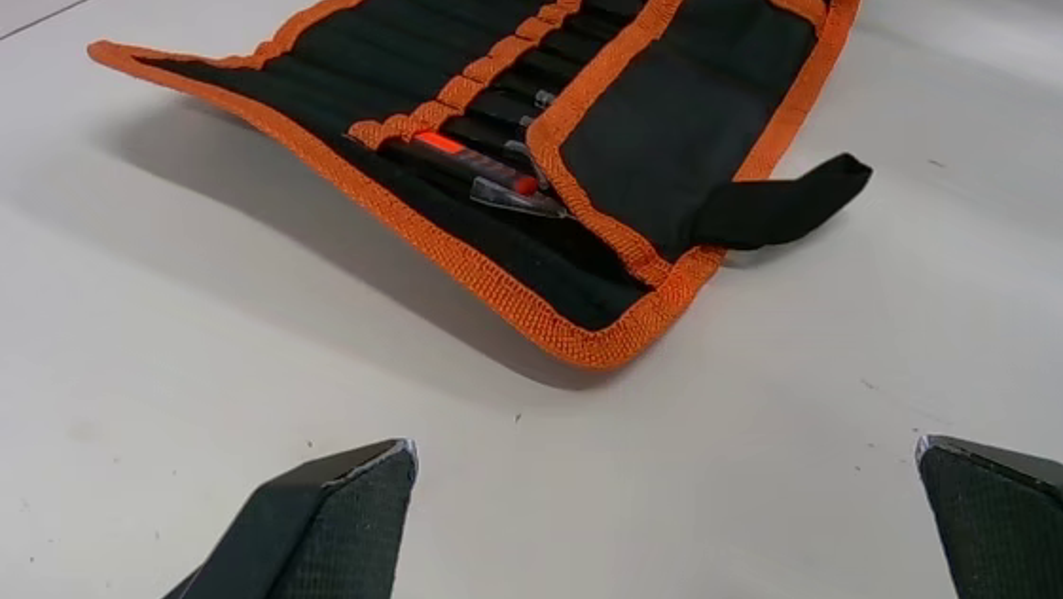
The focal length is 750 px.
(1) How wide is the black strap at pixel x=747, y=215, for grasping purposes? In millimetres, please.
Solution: Approximately 17 mm
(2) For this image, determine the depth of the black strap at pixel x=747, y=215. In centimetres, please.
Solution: Approximately 19.9 cm
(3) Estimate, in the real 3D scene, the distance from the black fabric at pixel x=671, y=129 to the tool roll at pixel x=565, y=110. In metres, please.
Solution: Approximately 0.032 m
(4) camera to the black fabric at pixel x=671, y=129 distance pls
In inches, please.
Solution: Approximately 8.7 in
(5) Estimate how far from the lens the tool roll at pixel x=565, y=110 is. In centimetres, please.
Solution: Approximately 21.4 cm
